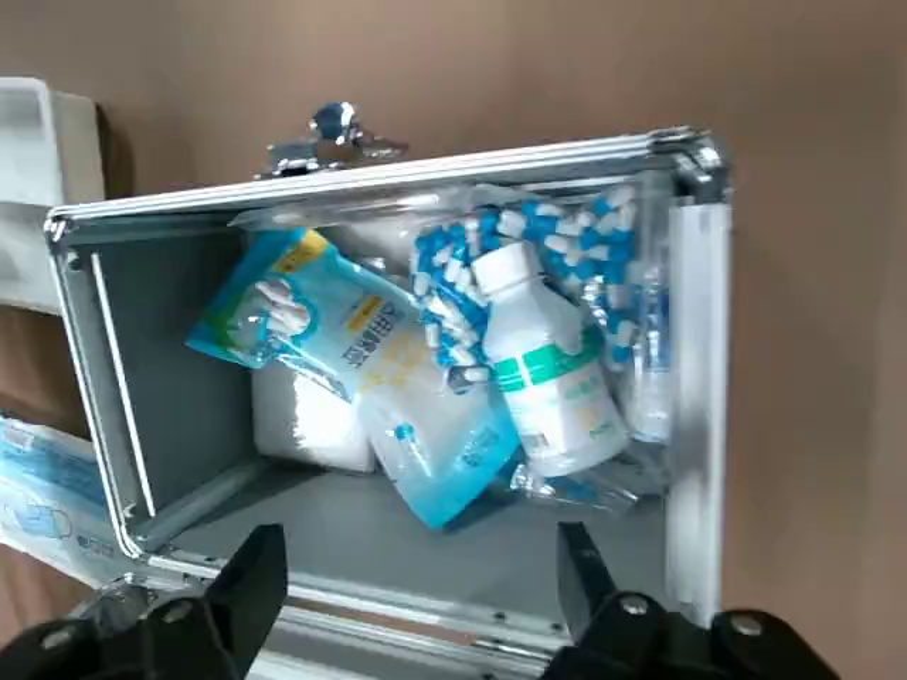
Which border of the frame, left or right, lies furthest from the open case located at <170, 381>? Right.
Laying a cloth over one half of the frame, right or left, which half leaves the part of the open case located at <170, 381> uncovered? Right.
